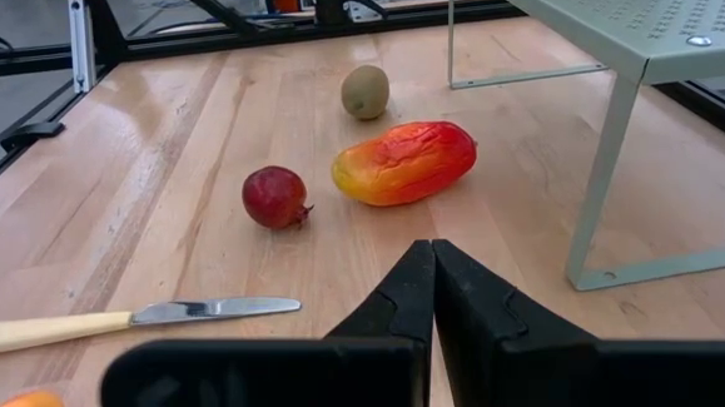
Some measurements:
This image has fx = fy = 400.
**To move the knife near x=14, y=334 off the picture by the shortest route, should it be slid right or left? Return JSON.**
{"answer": "left"}

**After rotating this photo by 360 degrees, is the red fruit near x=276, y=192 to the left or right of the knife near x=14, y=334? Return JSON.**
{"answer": "right"}

